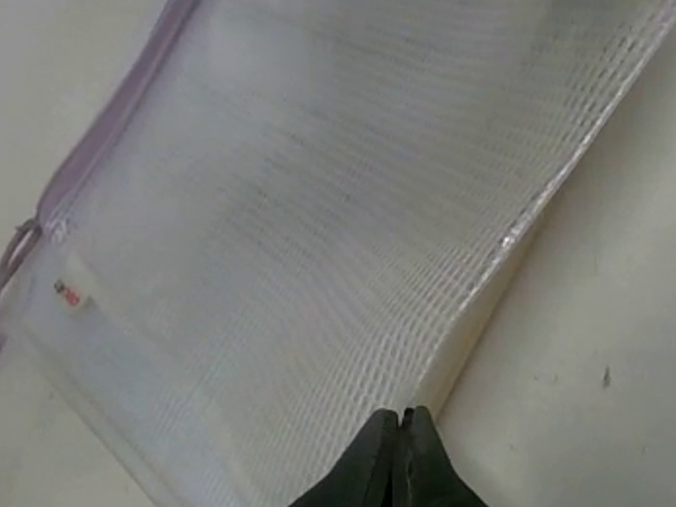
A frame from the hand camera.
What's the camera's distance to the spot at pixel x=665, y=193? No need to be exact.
17 cm

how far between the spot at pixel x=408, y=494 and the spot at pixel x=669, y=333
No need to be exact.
9 cm

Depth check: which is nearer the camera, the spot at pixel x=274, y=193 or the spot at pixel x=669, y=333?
the spot at pixel x=669, y=333

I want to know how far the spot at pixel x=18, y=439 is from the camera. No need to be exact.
33 cm

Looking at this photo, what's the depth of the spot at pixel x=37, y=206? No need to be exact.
37 cm

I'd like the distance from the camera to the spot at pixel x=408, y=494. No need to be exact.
9 cm

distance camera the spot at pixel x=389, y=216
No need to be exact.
22 cm

